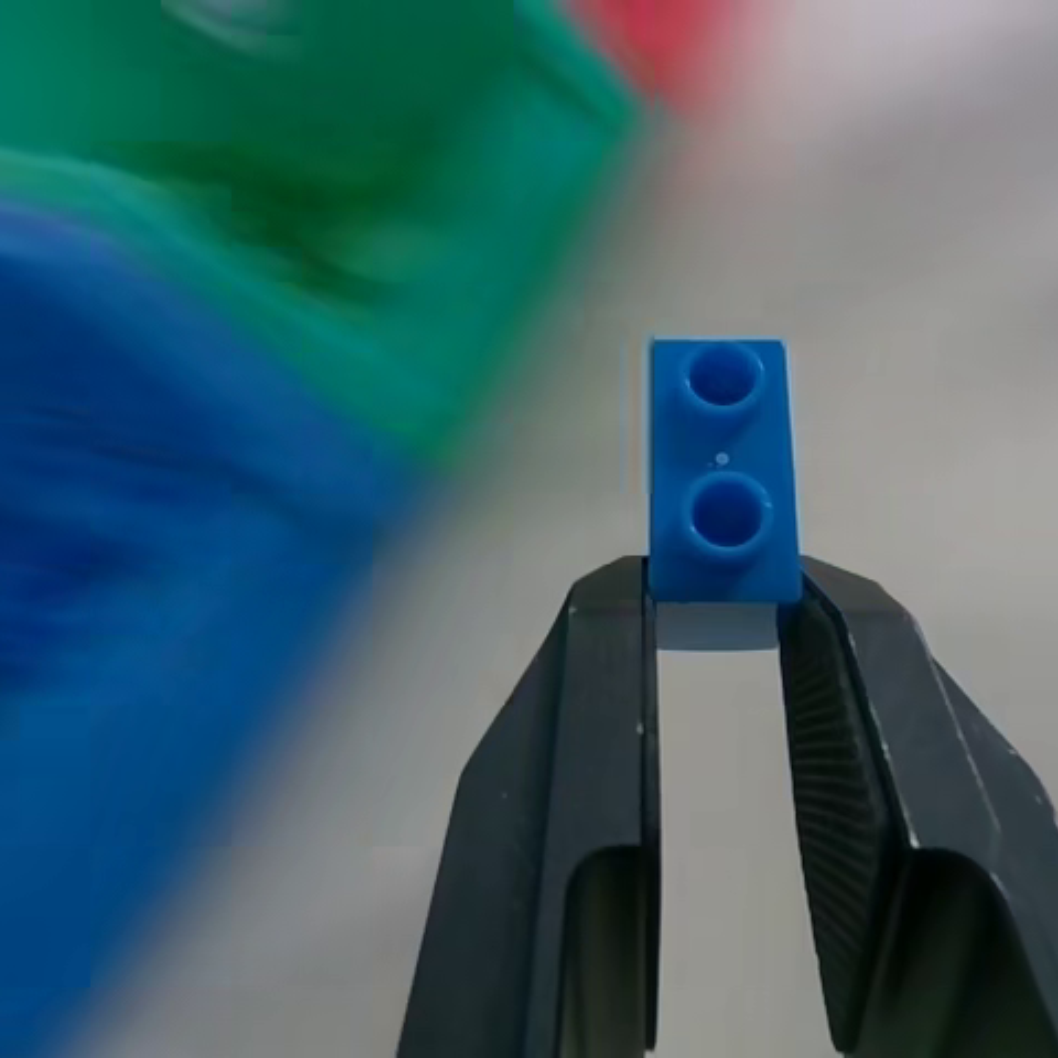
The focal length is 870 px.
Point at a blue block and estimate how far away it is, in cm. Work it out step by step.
Position in the image: (721, 406)
Edge pixels: (651, 471), (792, 471)
Span in the image = 792 - 651 = 141 px
True span: about 1.4 cm
Distance = focal length * true span / span in the image = 870 * 1.4 / 141 = 8.6 cm
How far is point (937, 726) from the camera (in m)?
0.065
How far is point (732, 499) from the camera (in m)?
0.088
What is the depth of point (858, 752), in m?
0.065
